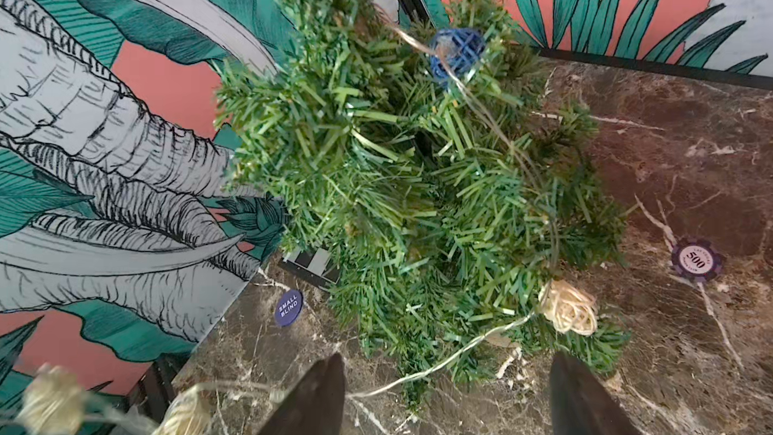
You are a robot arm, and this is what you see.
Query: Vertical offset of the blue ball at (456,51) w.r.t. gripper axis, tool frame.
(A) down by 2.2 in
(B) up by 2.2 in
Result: (B) up by 2.2 in
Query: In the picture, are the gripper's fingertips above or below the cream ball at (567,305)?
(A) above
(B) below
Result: (B) below
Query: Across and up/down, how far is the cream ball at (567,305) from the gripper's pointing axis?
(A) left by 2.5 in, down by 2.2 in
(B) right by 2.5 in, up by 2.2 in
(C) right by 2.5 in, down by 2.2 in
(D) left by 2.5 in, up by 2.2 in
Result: (C) right by 2.5 in, down by 2.2 in
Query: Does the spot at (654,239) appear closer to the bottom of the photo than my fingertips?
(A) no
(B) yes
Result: (A) no
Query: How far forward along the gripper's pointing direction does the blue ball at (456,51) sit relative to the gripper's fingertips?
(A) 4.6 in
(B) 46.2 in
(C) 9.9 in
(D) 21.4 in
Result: (A) 4.6 in
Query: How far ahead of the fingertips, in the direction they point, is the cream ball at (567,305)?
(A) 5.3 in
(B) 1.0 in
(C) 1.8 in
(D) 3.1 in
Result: (D) 3.1 in
